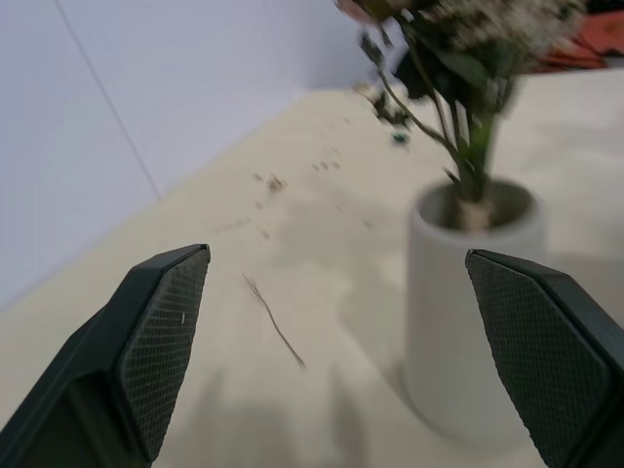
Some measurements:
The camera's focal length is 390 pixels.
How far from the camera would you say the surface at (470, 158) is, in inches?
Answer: 7 inches.
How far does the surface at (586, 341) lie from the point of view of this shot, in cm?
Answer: 6 centimetres.
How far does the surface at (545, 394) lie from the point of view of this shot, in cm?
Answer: 7 centimetres.
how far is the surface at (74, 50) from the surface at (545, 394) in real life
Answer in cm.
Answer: 61 centimetres.
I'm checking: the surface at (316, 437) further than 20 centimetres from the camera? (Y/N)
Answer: Y.
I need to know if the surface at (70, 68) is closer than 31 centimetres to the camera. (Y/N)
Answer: N.
